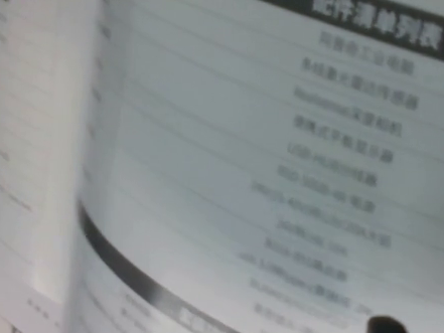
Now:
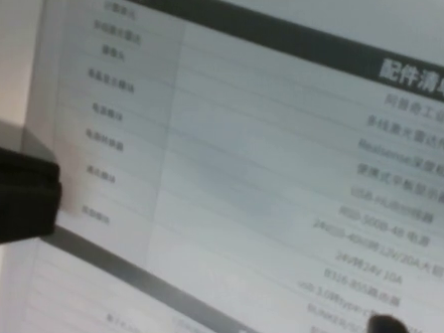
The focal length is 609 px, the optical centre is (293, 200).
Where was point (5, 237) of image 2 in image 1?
moved
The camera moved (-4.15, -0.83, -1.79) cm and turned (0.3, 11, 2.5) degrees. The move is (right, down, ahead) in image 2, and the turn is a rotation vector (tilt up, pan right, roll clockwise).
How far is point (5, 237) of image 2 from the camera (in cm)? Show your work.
In image 1: it moved, so can't triangulate
Depth ≈ 18.8 cm
